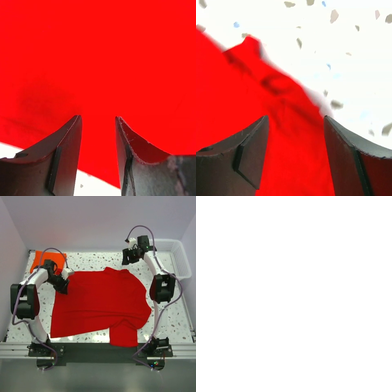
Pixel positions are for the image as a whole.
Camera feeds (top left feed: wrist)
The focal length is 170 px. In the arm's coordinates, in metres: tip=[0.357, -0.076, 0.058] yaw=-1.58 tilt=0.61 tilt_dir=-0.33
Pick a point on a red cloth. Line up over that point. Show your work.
Red cloth: at (109, 49)
Spot straight below the gripper: (91, 103)
Error right in the picture ≈ 0.019 m
Error up in the picture ≈ 0.057 m
Picture right, in the arm's axes = (cos(yaw), sin(yaw)) = (cos(-1.58), sin(-1.58)) = (-0.009, -1.000)
Picture up, in the arm's axes = (-sin(yaw), cos(yaw)) = (1.000, -0.009)
Move = error right × picture right + error up × picture up = 0.019 × (-0.009, -1.000) + 0.057 × (1.000, -0.009) = (0.057, -0.020) m
New position = tip + move = (0.357, -0.076) + (0.057, -0.020) = (0.414, -0.096) m
Length of the move = √(0.057² + (-0.020)²) = 0.060 m
Lined up before the move (within 0.02 m)? 0.060 ≥ 0.02, so no
